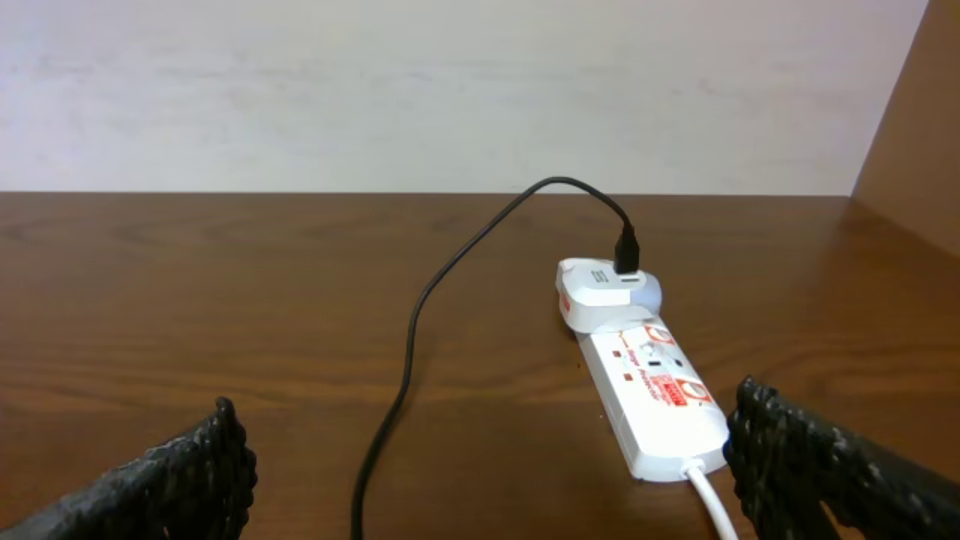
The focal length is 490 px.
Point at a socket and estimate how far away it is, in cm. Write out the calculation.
Location: (647, 393)
Opposite edges: (609, 417), (701, 380)
Size in pixels = √((701 − 609)² + (417 − 380)²) = 99 px
Real size ≈ 6.4 cm
Depth = focal length × real size / size in pixels = 490 × 6.4 / 99 = 31.7 cm
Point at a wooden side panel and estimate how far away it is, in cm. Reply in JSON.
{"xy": [915, 122], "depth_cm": 55.5}
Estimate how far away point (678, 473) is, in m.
0.267
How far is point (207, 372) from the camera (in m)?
0.336
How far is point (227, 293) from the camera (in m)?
0.417
